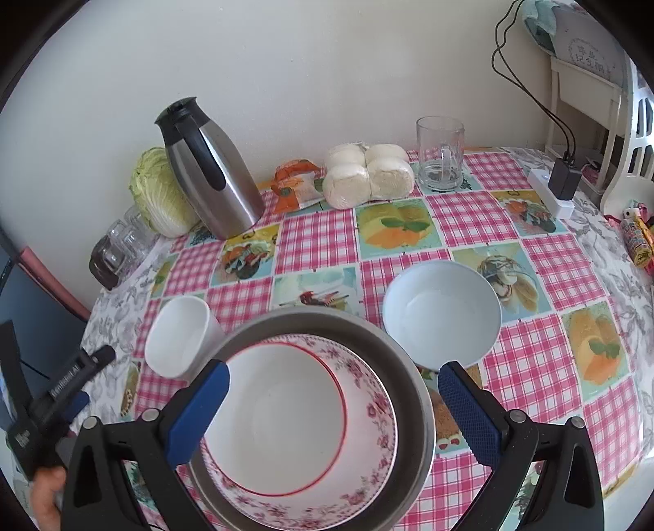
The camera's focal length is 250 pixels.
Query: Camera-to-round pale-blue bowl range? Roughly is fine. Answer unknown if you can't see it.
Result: 237 millimeters
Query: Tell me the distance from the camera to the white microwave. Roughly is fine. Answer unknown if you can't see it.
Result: unknown
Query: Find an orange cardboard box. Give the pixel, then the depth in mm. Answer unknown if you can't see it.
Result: unknown
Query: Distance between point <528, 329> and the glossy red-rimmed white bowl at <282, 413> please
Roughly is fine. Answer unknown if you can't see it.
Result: 276 millimeters
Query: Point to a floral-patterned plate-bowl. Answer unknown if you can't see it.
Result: <368, 425>
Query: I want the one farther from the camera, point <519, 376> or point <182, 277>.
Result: point <182, 277>
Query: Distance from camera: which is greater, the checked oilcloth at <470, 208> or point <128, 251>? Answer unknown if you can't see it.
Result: point <128, 251>
